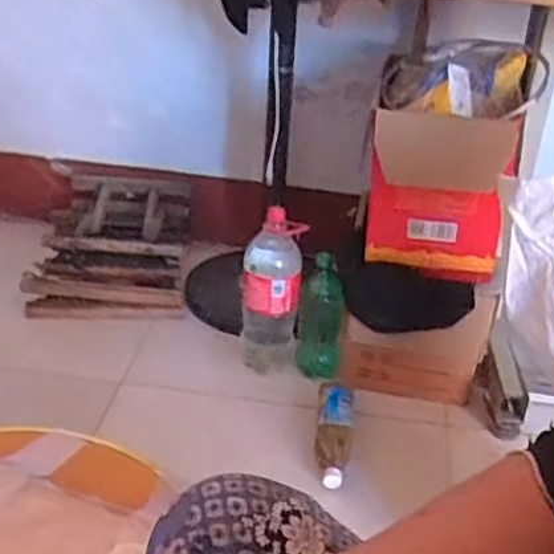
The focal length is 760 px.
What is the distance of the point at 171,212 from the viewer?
6.012 feet

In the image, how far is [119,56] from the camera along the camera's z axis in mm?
1772

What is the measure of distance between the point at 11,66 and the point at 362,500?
1.331 metres

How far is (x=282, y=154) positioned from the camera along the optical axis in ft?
5.387

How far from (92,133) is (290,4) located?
73.9 cm

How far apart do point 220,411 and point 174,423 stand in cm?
8.6

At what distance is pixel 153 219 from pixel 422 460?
2.713 feet

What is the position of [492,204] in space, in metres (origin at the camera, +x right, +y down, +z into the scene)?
(0.351, -0.118, 1.235)

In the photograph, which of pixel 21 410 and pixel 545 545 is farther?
pixel 21 410

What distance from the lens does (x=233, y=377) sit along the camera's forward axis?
1464 millimetres

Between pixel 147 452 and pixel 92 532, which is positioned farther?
pixel 147 452

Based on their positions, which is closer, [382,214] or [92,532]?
[92,532]

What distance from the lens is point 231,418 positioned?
136.6 cm

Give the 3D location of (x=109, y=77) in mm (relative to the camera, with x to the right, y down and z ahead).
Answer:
(-388, -462, 1827)

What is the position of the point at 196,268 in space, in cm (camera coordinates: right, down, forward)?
(-17.5, -1.8, 169.2)

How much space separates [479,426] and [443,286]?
26.7 cm

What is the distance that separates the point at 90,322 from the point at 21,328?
0.445ft

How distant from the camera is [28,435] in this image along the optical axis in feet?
3.271

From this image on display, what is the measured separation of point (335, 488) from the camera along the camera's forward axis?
46.77 inches

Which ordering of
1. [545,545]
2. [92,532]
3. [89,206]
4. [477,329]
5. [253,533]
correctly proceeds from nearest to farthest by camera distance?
1. [545,545]
2. [253,533]
3. [92,532]
4. [477,329]
5. [89,206]

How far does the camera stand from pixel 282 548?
1.556 ft

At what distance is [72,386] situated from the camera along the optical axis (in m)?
1.393

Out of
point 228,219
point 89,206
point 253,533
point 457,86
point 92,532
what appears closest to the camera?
point 253,533
